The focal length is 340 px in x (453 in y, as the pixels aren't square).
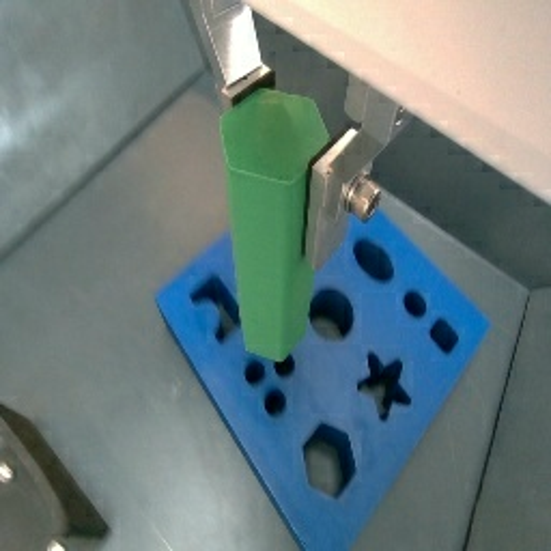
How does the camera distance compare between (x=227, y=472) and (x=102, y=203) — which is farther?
(x=102, y=203)

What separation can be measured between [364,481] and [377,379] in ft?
0.27

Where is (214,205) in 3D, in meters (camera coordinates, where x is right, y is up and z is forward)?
(-0.070, 0.067, 0.429)

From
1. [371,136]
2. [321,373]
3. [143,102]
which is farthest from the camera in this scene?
[143,102]

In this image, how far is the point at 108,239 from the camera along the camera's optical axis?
407 millimetres

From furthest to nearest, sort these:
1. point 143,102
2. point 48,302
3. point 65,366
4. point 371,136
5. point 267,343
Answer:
point 143,102 → point 48,302 → point 65,366 → point 267,343 → point 371,136

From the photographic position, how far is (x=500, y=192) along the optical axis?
0.36 meters

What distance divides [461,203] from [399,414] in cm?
21.8

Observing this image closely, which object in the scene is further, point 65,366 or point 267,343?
point 65,366

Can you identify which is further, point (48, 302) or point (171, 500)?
point (48, 302)

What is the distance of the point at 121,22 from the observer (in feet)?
1.52

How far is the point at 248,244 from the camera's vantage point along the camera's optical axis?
0.425 ft

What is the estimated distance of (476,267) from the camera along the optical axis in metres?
0.40

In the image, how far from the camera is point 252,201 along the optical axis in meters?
0.11

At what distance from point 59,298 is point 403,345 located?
1.203 feet

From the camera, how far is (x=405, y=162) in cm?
40.6

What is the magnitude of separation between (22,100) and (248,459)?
1.344 ft

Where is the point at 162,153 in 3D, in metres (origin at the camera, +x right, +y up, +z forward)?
(-0.148, 0.126, 0.464)

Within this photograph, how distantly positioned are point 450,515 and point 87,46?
22.72 inches

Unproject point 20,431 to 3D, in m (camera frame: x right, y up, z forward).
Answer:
(-0.207, -0.098, 0.277)

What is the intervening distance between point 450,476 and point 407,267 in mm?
152

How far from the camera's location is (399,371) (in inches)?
11.90

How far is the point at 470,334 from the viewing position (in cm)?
31.1
